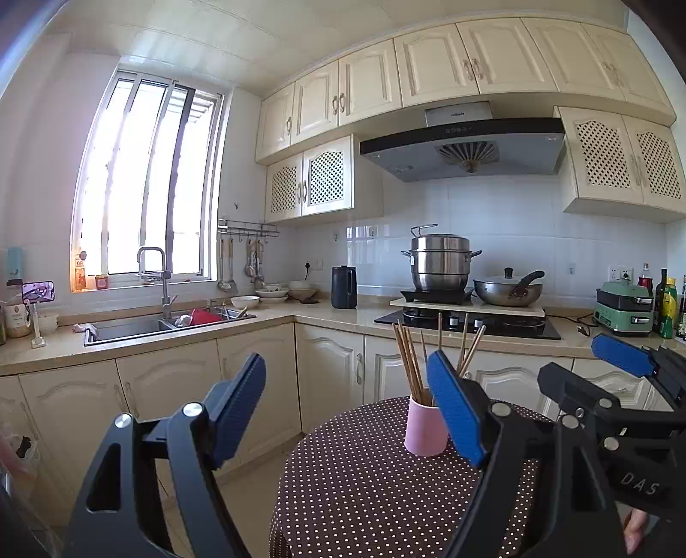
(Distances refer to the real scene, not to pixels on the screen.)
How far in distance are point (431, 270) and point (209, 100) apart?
1876mm

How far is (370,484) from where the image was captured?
12.88 inches

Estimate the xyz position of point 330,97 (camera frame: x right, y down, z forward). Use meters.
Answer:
(-0.082, -1.083, 1.224)

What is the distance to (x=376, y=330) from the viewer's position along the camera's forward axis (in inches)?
39.67

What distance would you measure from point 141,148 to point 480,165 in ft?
6.22

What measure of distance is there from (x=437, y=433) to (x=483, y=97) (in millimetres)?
1211

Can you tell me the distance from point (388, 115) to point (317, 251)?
1.11 m

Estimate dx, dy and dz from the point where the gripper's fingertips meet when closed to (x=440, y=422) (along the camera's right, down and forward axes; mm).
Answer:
(158, 190, 244)

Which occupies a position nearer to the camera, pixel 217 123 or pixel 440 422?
pixel 440 422

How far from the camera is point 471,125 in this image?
776 millimetres

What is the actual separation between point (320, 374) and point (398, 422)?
763 mm

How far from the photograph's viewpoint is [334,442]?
1.458ft

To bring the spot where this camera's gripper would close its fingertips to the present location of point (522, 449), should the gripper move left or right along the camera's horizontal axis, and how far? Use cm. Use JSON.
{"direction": "right", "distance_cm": 5.1}

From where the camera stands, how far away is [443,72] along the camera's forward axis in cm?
84.4

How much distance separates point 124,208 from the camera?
1.04m

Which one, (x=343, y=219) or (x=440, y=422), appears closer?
(x=440, y=422)

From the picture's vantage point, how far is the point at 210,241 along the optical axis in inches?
59.06

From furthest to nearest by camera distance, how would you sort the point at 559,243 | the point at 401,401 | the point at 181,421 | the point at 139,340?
the point at 559,243 > the point at 139,340 > the point at 401,401 > the point at 181,421

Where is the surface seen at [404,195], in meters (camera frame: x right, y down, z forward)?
(0.357, -0.554, 1.502)

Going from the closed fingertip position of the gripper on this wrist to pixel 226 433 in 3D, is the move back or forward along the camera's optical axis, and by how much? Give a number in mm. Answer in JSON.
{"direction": "back", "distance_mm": 63}

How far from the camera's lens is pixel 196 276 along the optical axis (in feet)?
4.76

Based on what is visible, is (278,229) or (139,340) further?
(278,229)

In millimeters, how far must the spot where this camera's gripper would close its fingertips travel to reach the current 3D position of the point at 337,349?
1035

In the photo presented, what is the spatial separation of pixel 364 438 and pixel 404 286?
3.905 ft

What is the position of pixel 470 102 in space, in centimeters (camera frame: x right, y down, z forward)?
(55.2, -81.1, 85.6)

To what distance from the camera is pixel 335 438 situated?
45.7 centimetres

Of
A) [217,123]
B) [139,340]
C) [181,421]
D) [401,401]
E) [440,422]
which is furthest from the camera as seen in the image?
[217,123]
